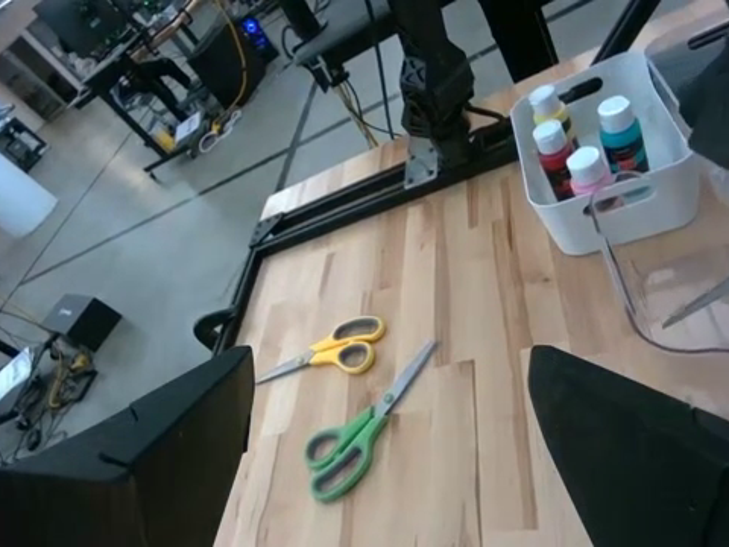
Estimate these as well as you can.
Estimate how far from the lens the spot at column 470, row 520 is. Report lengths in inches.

Approximately 15.2 in.

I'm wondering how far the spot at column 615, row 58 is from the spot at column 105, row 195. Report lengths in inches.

Approximately 213.7 in.

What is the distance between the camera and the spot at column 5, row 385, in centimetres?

Approximately 299.6 cm.

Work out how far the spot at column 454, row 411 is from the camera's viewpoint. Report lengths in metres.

Approximately 0.455 m.

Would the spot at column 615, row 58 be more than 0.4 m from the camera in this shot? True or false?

True.

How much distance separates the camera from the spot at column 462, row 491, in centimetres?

Approximately 40.4 cm.

